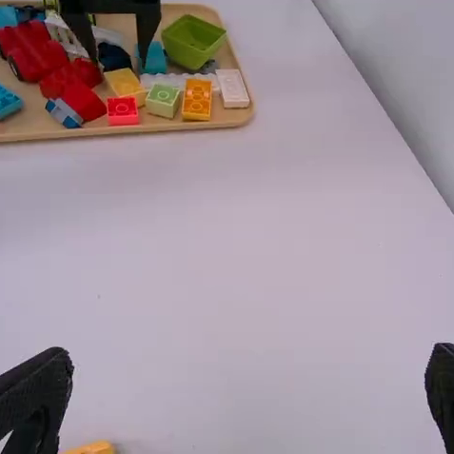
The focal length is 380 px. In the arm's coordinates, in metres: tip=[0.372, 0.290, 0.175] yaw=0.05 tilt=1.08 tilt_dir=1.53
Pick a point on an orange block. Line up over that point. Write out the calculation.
Orange block: pixel (198, 89)
Where the gripper would land: (205, 448)
Gap right in the image ~ -0.035 m
Gap up in the image ~ 0.372 m
Image right, in the arm's axes = (cos(yaw), sin(yaw)) = (cos(0.05), sin(0.05)) = (0.999, 0.050)
Image up, in the arm's axes = (-sin(yaw), cos(yaw)) = (-0.050, 0.999)
Move = gap right * image right + gap up * image up = -0.035 * (0.999, 0.050) + 0.372 * (-0.050, 0.999) = (-0.054, 0.370) m
Goal = tip + move = (0.372, 0.290) + (-0.054, 0.370) = (0.318, 0.660) m
Distance to move = sqrt((-0.054)**2 + 0.370**2) = 0.374 m
Lined up already (within 0.02 m)? 0.374 >= 0.02, so no
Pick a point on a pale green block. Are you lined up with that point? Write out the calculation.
Pale green block: pixel (163, 102)
Where the gripper would land: (205, 448)
Gap right in the image ~ -0.073 m
Gap up in the image ~ 0.342 m
Image right, in the arm's axes = (cos(yaw), sin(yaw)) = (cos(0.05), sin(0.05)) = (0.999, 0.050)
Image up, in the arm's axes = (-sin(yaw), cos(yaw)) = (-0.050, 0.999)
Move = gap right * image right + gap up * image up = -0.073 * (0.999, 0.050) + 0.342 * (-0.050, 0.999) = (-0.090, 0.338) m
Goal = tip + move = (0.372, 0.290) + (-0.090, 0.338) = (0.282, 0.628) m
Distance to move = sqrt((-0.090)**2 + 0.338**2) = 0.350 m
Lined up (within 0.02 m)? 0.350 >= 0.02, so no
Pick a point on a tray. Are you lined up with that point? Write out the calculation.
Tray: pixel (31, 125)
Where the gripper would land: (205, 448)
Gap right in the image ~ -0.210 m
Gap up in the image ~ 0.302 m
Image right, in the arm's axes = (cos(yaw), sin(yaw)) = (cos(0.05), sin(0.05)) = (0.999, 0.050)
Image up, in the arm's axes = (-sin(yaw), cos(yaw)) = (-0.050, 0.999)
Move = gap right * image right + gap up * image up = -0.210 * (0.999, 0.050) + 0.302 * (-0.050, 0.999) = (-0.225, 0.291) m
Goal = tip + move = (0.372, 0.290) + (-0.225, 0.291) = (0.147, 0.581) m
Distance to move = sqrt((-0.225)**2 + 0.291**2) = 0.368 m
Lined up (within 0.02 m)? 0.368 >= 0.02, so no
